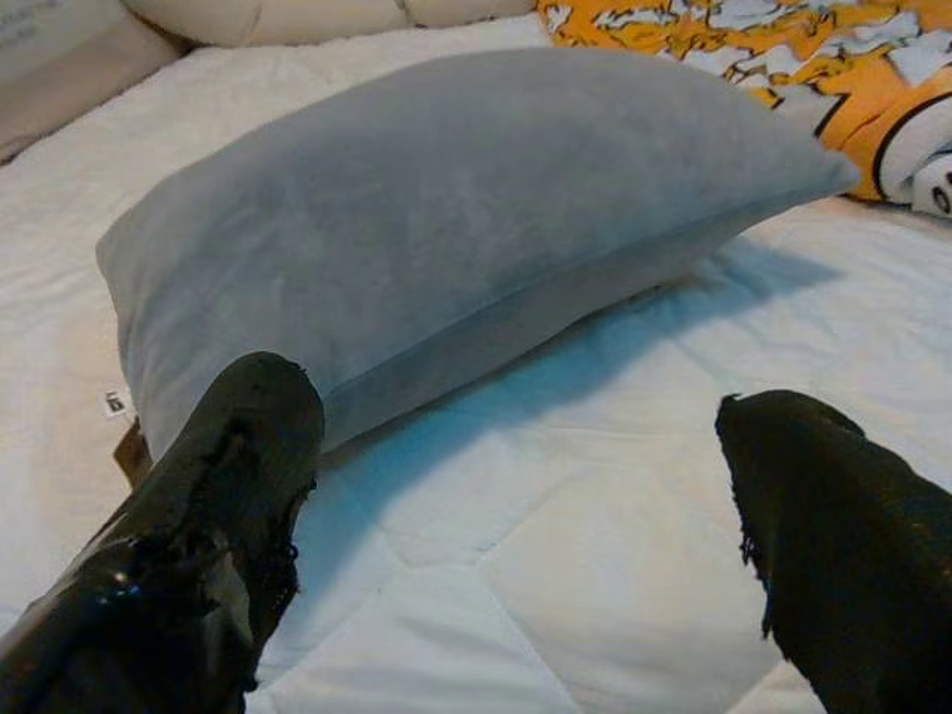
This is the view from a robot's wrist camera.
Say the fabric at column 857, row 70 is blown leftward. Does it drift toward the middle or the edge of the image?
The middle

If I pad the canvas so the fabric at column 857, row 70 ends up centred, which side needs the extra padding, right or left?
Right

